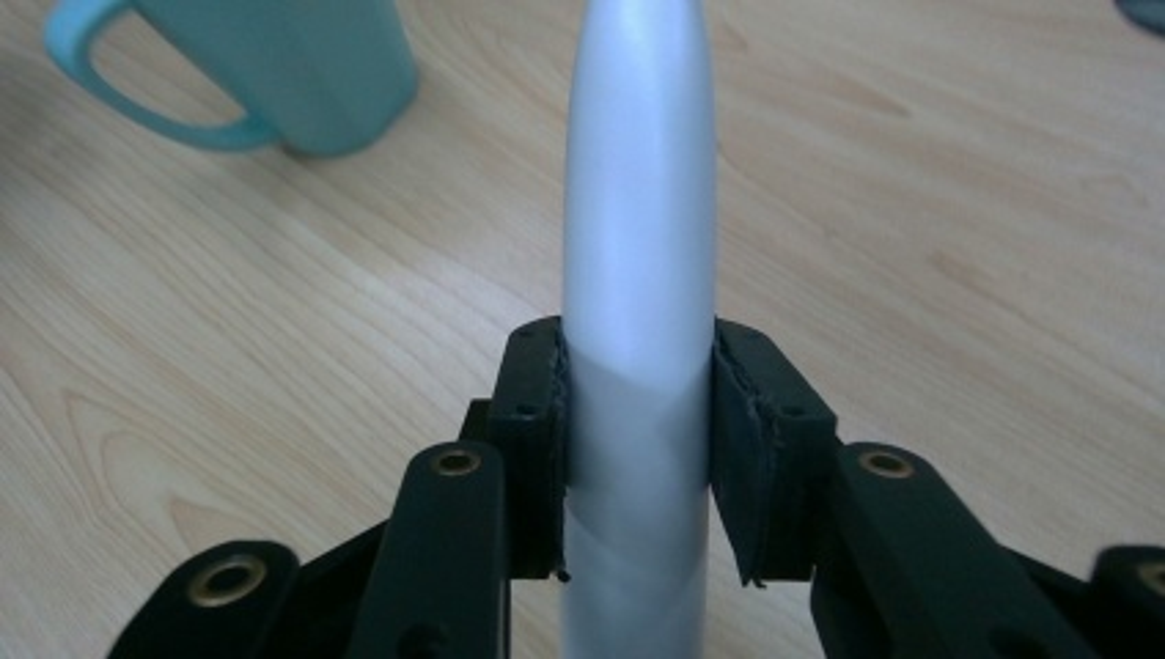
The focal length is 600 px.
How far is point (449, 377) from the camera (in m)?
0.218
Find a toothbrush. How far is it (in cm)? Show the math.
Pixel: (638, 223)
Opposite edges: (564, 329), (713, 329)
Size in the image = 713 - 564 = 149 px
Actual size ≈ 2.3 cm
Depth = focal length * actual size / size in the image = 600 * 2.3 / 149 = 9.3 cm
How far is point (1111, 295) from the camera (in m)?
0.197
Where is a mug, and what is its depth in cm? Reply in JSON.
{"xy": [295, 67], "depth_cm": 21.9}
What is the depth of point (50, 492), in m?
0.222
